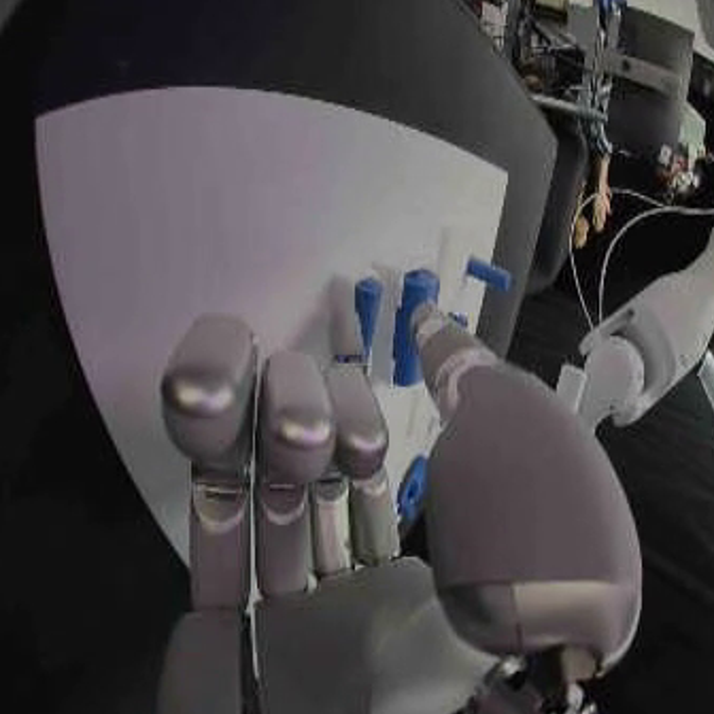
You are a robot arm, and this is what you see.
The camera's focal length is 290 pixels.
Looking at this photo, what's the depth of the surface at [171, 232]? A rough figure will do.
8 cm
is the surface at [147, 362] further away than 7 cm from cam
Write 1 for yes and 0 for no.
1
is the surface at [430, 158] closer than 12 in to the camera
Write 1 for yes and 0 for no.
1
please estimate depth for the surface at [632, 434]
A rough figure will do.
102 cm
